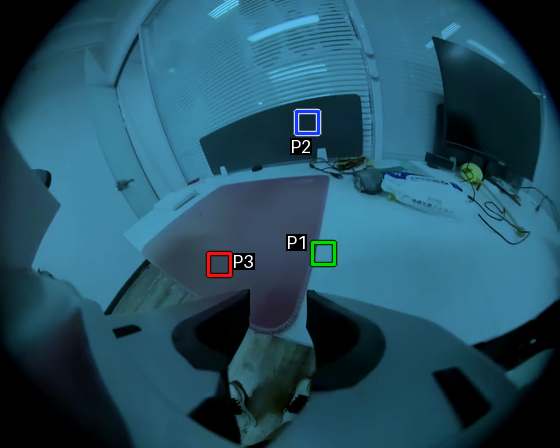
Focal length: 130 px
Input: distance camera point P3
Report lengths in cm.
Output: 18.4cm
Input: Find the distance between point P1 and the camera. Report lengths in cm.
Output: 16.3cm
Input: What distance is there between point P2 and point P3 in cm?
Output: 54.5cm
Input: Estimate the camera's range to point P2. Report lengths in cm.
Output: 42.1cm
